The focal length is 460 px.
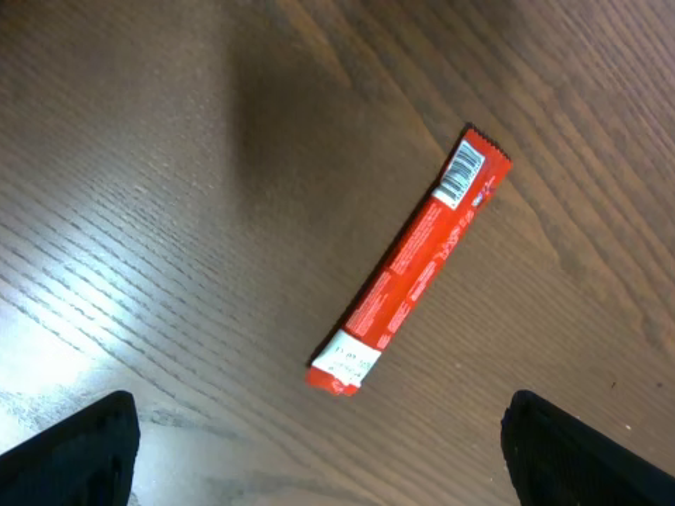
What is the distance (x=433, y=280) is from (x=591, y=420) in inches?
6.28

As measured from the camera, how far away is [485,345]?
0.275 m

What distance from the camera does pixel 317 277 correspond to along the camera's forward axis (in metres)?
0.238

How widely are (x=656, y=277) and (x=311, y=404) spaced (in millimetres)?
230

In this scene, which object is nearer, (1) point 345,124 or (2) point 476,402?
(1) point 345,124

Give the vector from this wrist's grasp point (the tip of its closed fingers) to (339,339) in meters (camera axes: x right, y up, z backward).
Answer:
(0.007, -0.011, -0.145)

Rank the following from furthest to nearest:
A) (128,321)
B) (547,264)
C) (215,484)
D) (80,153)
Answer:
1. (547,264)
2. (215,484)
3. (128,321)
4. (80,153)

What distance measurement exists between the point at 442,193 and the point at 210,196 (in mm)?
115

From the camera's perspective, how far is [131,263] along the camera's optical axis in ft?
0.699

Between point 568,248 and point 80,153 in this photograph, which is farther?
point 568,248

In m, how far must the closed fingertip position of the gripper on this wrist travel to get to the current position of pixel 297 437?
0.177

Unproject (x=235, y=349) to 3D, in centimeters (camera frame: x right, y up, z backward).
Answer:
(-5.3, -5.0, -23.5)

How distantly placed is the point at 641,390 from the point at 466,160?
212 mm

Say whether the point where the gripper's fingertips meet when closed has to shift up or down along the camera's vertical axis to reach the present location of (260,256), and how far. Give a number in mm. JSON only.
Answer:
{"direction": "up", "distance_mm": 32}

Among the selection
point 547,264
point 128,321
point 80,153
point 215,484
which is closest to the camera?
point 80,153

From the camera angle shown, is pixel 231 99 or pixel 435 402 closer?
pixel 231 99

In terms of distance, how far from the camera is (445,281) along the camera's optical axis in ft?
0.847

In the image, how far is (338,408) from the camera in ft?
0.850

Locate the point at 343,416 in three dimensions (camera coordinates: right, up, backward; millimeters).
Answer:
(3, -93, -261)

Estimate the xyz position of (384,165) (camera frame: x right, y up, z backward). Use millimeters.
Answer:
(24, 45, -234)

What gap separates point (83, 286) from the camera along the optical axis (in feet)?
0.687

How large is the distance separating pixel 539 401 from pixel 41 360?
8.70 inches

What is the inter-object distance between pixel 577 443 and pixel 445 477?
0.809 feet

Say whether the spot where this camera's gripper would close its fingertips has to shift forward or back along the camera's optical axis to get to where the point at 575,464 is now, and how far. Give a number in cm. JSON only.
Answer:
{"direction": "back", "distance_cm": 2.4}

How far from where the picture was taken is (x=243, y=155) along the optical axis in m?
0.215

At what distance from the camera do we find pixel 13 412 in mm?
214

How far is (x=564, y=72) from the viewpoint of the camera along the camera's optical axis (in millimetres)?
249
